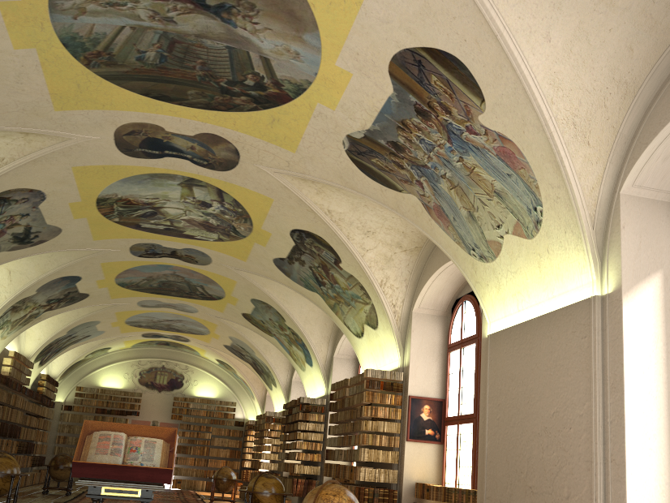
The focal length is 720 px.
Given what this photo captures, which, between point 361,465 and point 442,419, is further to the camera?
point 361,465

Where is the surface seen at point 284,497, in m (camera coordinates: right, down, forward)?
(-1.16, 5.62, 16.20)

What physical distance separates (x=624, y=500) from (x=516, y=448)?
255 centimetres

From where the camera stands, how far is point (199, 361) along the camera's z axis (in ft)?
132

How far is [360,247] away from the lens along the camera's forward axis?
15.9 meters

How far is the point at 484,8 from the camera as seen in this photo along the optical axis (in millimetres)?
8208

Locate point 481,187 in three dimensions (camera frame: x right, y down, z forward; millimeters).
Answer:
(2183, -946, 10756)

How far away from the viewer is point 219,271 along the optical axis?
2264cm

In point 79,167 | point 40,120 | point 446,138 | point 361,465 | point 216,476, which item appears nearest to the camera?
point 446,138

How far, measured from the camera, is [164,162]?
49.6ft

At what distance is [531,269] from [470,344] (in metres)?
4.81

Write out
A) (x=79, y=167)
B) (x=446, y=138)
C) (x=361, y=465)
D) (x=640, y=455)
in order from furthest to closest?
(x=361, y=465)
(x=79, y=167)
(x=446, y=138)
(x=640, y=455)

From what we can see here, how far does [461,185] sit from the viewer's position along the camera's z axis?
11.1m

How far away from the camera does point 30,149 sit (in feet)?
45.6

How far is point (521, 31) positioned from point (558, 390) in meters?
4.66

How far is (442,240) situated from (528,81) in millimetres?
4398

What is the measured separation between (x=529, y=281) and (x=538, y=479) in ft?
9.34

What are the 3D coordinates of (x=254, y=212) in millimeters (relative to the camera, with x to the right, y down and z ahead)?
(-1894, -899, 16965)

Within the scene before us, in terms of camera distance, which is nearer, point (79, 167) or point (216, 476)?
point (79, 167)

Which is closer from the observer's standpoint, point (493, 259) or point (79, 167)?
point (493, 259)

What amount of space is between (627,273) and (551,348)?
1.69 meters

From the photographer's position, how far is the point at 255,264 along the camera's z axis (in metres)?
20.6

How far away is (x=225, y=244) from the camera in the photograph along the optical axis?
1989 centimetres
